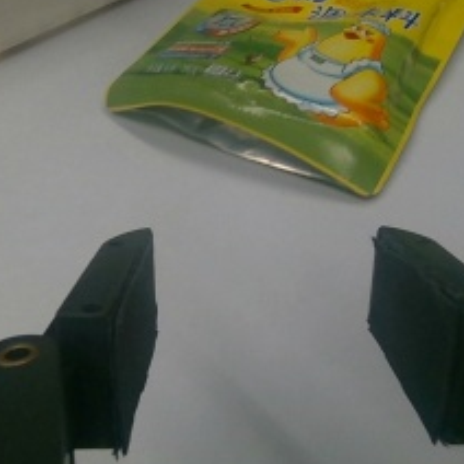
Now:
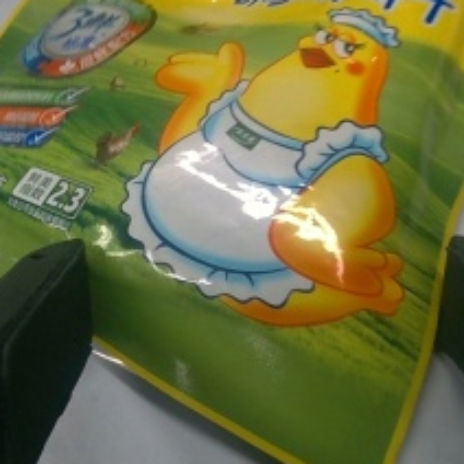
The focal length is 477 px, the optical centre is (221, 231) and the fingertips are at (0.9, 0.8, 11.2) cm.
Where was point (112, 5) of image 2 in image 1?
[241, 14]
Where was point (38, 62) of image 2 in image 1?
[204, 31]
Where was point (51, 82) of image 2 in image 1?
[214, 37]
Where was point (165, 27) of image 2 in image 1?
[271, 22]
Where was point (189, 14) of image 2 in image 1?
[283, 20]
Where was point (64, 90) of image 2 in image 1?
[223, 40]
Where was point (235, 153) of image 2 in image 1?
[314, 64]
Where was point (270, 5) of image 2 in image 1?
[327, 18]
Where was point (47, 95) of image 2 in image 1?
[214, 42]
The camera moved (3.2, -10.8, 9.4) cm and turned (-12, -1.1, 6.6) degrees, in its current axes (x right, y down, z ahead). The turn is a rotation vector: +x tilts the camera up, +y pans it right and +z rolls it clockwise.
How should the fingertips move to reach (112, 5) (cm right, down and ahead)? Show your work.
In image 1: (241, 14)
Lens distortion: small
With the camera's turn undone = (241, 14) rotated by (12, 1.1, -6.6) degrees = (219, -123)
Parallax in y = -123 - 5 = -128 px
Pixels from centre = -123 - 231 = -354 px
Depth = (focal length * move down - pixels from centre * move ahead) / parallax = (477 * (-10.8) - (-354) * 9.4) / (-128) = (-5151.6 - (-3327.6)) / (-128) = -1824 / (-128) = 14.2 cm
Right of the camera = (x - centre x) * depth / focal length = (112 - 221) * 14.2 / 477 = -3.2 cm
Down from the camera = (y - centre y) * depth / focal length = (5 - 231) * 14.2 / 477 = -6.7 cm
Offset = (right, down, depth) - fingertips = (-3.2, -6.7, 14.2) - (0.9, 0.8, 11.2) = (-4.1, -7.5, 3.0) cm
Between the fingers? no
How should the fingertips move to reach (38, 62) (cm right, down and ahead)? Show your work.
In image 1: (204, 31)
Lens distortion: small
With the camera's turn undone = (204, 31) rotated by (12, 1.1, -6.6) degrees = (180, -96)
Parallax in y = -96 - 62 = -158 px
Pixels from centre = -96 - 231 = -327 px
Depth = (focal length * move down - pixels from centre * move ahead) / parallax = (477 * (-10.8) - (-327) * 9.4) / (-158) = (-5151.6 - (-3073.8)) / (-158) = -2077.8 / (-158) = 13.2 cm
Right of the camera = (x - centre x) * depth / focal length = (38 - 221) * 13.2 / 477 = -5.1 cm
Down from the camera = (y - centre y) * depth / focal length = (62 - 231) * 13.2 / 477 = -4.7 cm
Offset = (right, down, depth) - fingertips = (-5.1, -4.7, 13.2) - (0.9, 0.8, 11.2) = (-6.0, -5.5, 2.0) cm
Between the fingers? no
